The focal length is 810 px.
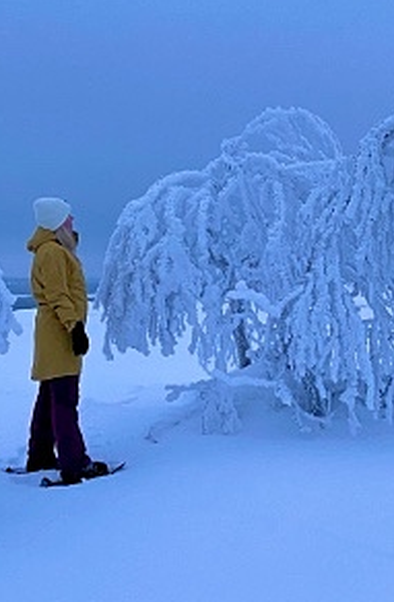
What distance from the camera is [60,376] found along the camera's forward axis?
528 centimetres

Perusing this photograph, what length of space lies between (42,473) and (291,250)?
227 cm

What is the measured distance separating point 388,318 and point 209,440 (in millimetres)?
1390

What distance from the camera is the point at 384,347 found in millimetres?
4982

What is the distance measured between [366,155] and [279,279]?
3.79 ft

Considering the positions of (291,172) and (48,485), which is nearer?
(48,485)

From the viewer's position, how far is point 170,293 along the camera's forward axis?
5.74 m

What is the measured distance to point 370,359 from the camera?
4.97m

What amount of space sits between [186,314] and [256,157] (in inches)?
50.6

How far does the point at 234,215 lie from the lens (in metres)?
6.06

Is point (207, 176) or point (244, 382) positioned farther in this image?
point (207, 176)

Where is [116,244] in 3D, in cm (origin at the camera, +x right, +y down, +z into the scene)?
(-59, -42, 606)

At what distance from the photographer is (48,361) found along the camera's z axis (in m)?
5.30

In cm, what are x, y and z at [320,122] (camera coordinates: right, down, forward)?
(96, -138, 626)

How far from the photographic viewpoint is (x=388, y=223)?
479cm

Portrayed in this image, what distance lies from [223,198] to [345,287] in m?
1.36

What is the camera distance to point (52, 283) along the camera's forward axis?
5299 mm

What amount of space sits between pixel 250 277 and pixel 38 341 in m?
1.56

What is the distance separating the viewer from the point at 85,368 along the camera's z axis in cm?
1046

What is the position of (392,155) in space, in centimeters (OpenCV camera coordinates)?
(117, -87, 480)
